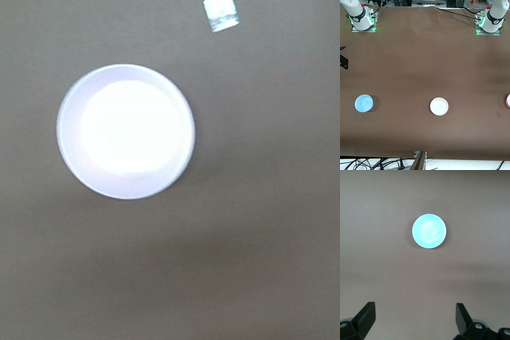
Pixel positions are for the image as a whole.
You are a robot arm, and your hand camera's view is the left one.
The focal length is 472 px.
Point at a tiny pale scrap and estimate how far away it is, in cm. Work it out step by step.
Position in the image: (220, 9)
Edges: (206, 16), (236, 6)
Size in the image = sqrt((236 - 206)^2 + (16 - 6)^2) = 32 px
Real size ≈ 2.9 cm
Depth = focal length * real size / size in the image = 472 * 2.9 / 32 = 42.8 cm
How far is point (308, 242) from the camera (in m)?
0.493
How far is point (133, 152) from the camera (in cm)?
46.1
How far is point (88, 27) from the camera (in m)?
0.431
